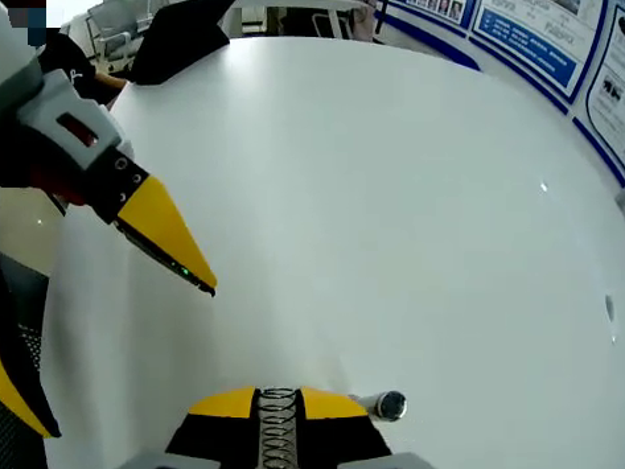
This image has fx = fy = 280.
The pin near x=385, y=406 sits 3.2 in from the camera.
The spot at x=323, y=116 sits 11.2 in from the camera.
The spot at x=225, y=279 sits 6.4 in from the camera.
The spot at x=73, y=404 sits 3.7 in from the camera.
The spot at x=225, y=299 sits 6.1 in from the camera.
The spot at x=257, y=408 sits 3.2 in from the camera.
